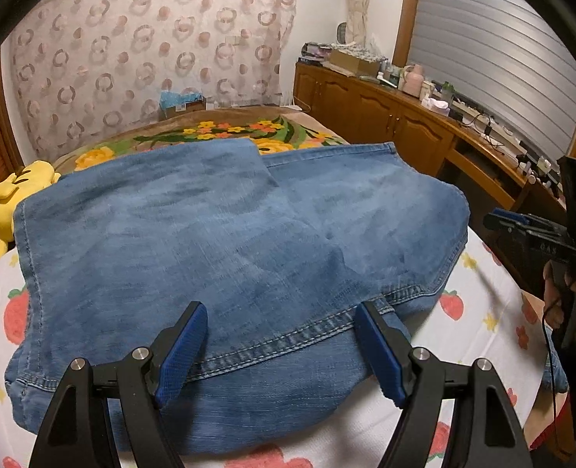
- How far back from the lens is the surface at column 223, row 64? Answer in a sentence.
- Seen from the camera, the surface at column 223, row 64 lies at a depth of 58.2 inches.
- Which object, the surface at column 324, row 363 or the surface at column 268, row 280, has more distance to the camera? Answer in a sentence.
- Ranking the surface at column 324, row 363 and the surface at column 268, row 280 by depth, the farther comes out as the surface at column 268, row 280.
- What's the distance to the surface at column 202, row 265 from the camera position? Answer in a sentence.
- Relative to the camera, the surface at column 202, row 265 sits at a depth of 5.9 inches.
- How far is it from the surface at column 202, row 265 over to the surface at column 409, row 73? Answer in a sentence.
- The segment joining the surface at column 202, row 265 and the surface at column 409, row 73 has a length of 69.6 inches.
